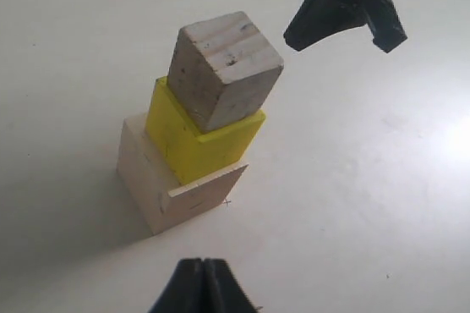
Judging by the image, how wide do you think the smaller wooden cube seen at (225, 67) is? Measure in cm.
6.8 centimetres.
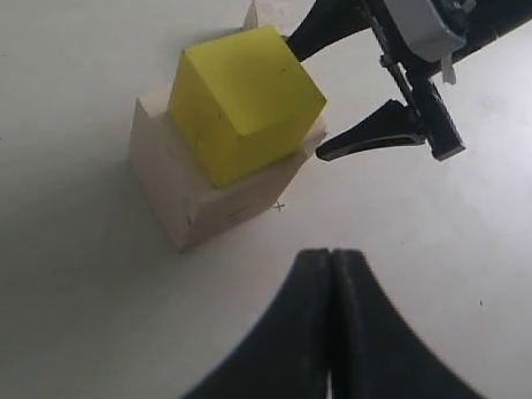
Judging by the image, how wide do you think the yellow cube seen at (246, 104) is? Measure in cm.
7.9 centimetres.
